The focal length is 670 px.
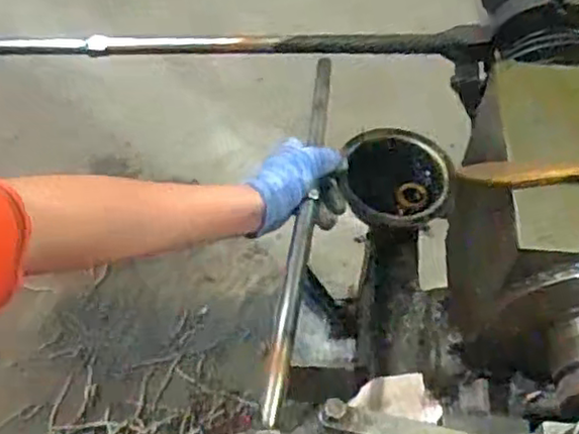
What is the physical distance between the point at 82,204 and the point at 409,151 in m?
0.377

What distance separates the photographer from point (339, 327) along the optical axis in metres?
0.753

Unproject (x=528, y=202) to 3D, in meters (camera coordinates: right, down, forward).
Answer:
(0.153, -0.009, 0.421)

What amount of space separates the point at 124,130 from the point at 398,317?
1.203 feet

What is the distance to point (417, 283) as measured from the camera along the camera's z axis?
0.731 metres

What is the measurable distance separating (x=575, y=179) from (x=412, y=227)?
317 millimetres

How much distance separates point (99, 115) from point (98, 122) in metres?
0.010

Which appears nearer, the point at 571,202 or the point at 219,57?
the point at 571,202

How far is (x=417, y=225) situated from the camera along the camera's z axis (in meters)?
0.729

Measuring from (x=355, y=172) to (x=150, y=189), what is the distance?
27.9cm

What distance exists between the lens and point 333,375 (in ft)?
2.389

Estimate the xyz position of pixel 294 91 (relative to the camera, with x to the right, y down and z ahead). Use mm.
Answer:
(5, -132, 703)

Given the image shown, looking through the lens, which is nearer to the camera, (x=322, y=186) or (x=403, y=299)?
(x=322, y=186)

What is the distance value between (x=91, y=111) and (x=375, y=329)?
0.390 m

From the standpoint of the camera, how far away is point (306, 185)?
23.67 inches

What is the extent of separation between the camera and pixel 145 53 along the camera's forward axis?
2.197 ft

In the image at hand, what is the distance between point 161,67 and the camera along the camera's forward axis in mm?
684

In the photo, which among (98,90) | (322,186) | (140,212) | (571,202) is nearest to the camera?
(571,202)

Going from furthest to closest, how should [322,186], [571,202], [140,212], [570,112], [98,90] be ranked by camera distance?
[98,90] > [322,186] > [140,212] > [570,112] > [571,202]

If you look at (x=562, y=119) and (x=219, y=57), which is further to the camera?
(x=219, y=57)

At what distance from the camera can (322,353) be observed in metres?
0.736

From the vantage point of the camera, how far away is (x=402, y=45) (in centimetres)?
63.7

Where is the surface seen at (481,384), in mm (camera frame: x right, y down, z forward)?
(151, 132, 525)
